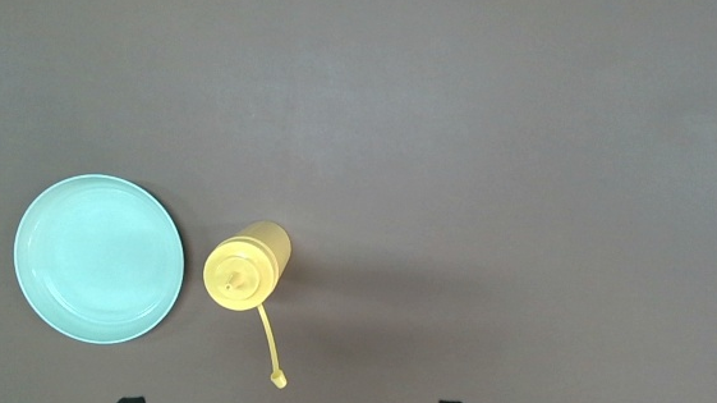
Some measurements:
Question: will need to grip the mint-green plate, how wide is it
Answer: 0.196m

Question: What's the range from the camera to the mint-green plate?
Answer: 0.585m

